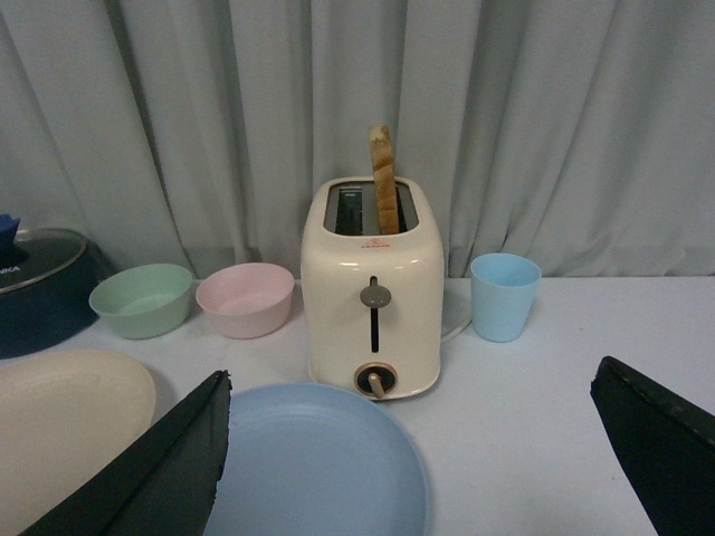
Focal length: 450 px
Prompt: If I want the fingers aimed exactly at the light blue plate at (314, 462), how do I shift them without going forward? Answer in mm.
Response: 46 millimeters to the left, 259 millimeters down.

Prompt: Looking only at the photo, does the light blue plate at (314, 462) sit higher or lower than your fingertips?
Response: Lower.

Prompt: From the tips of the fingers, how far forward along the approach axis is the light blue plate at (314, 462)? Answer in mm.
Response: 170 millimeters.

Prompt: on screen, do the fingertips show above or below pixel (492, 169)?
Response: Below.

